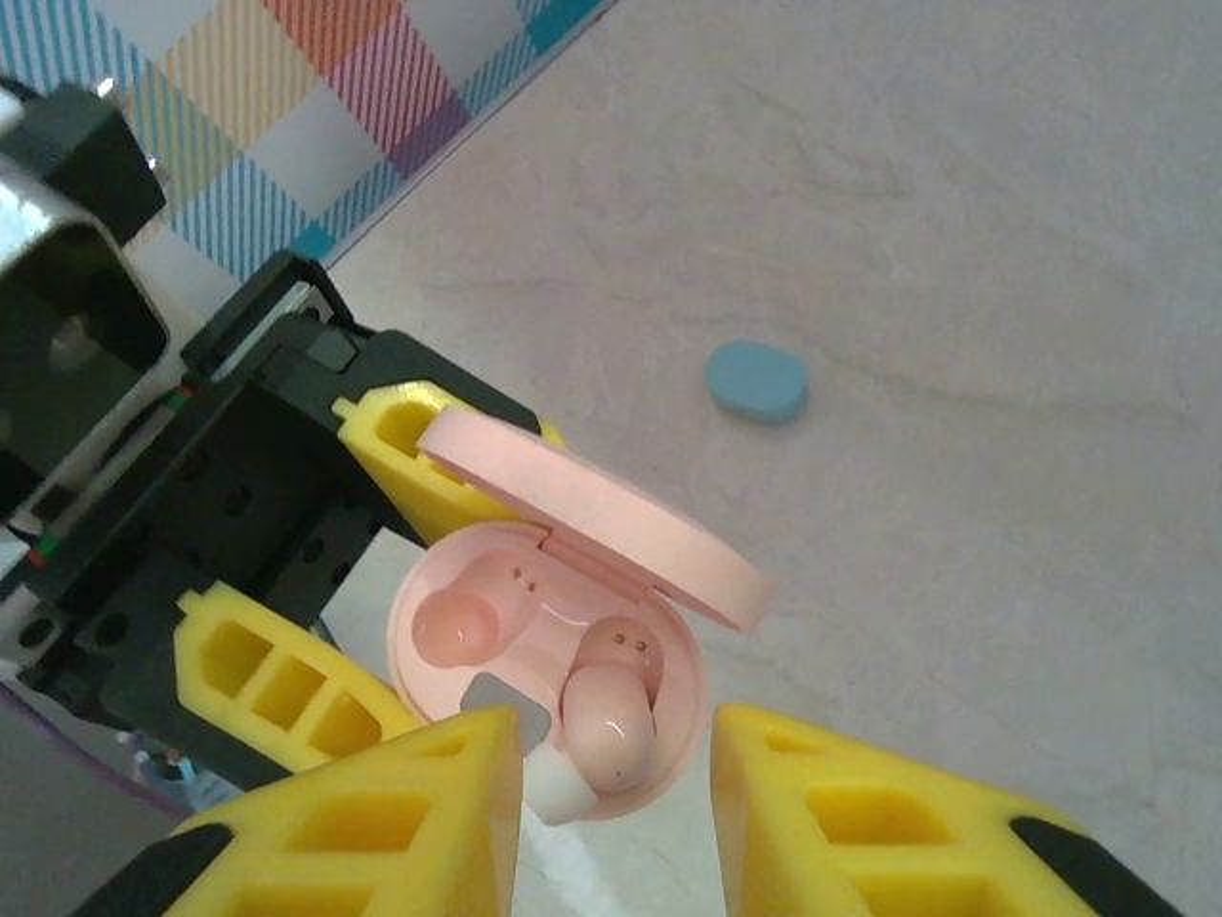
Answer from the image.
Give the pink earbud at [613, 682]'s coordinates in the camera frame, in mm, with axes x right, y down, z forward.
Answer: [2, 34, 116]
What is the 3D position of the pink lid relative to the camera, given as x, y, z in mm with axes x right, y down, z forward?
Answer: [-1, 6, 94]
